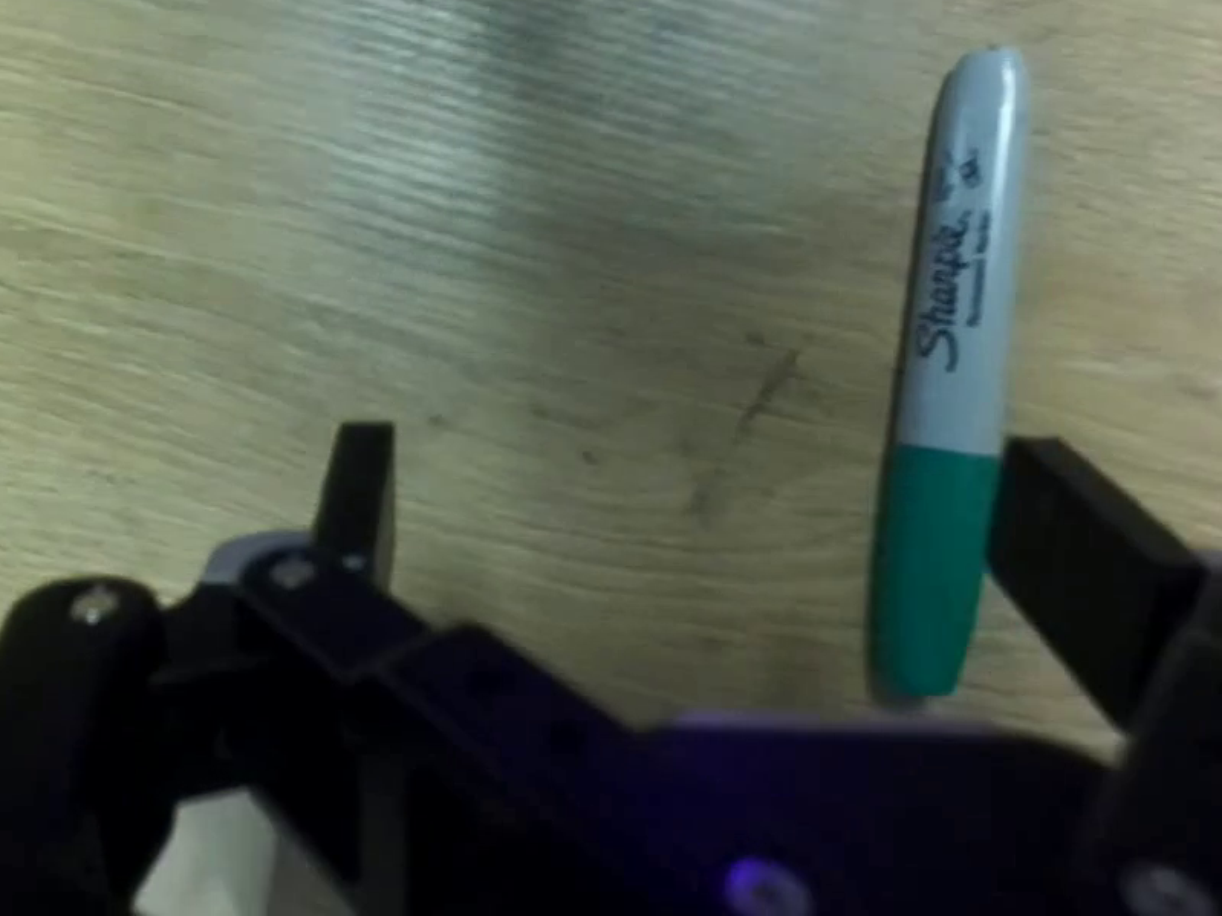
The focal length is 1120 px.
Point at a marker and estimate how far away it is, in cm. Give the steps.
Position in the image: (945, 451)
Edge pixels: (911, 695), (997, 48)
Span in pixels = √((997 - 911)² + (695 - 48)²) = 653 px
True span ≈ 13.7 cm
Distance = focal length × true span / span in pixels = 1120 × 13.7 / 653 = 23.5 cm
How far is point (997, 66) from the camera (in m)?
0.237
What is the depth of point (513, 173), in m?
0.252
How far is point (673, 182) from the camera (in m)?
0.250
